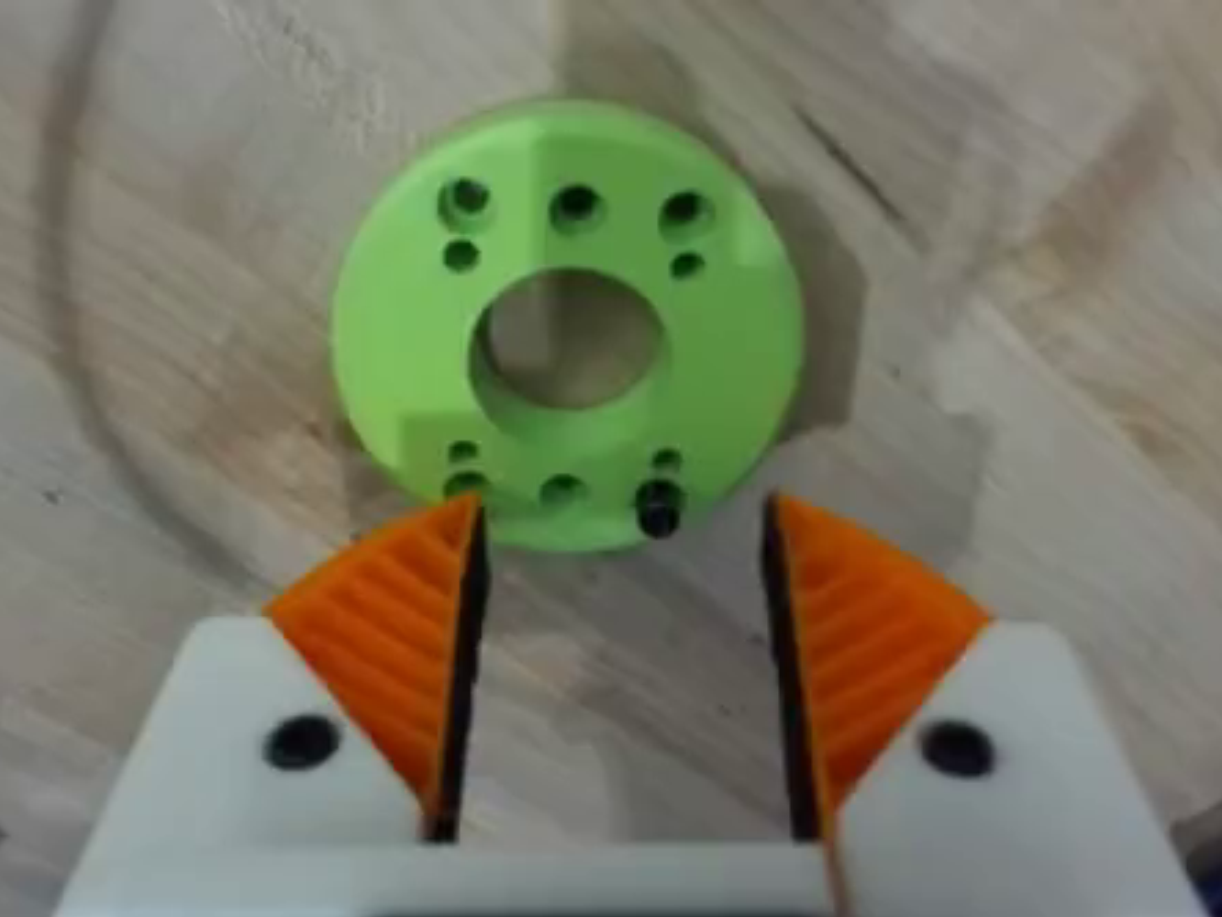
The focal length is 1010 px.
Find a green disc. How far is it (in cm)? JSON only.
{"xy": [565, 183], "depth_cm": 17.0}
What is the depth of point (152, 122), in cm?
18.2
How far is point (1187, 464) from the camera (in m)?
0.225
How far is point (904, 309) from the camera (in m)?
0.204
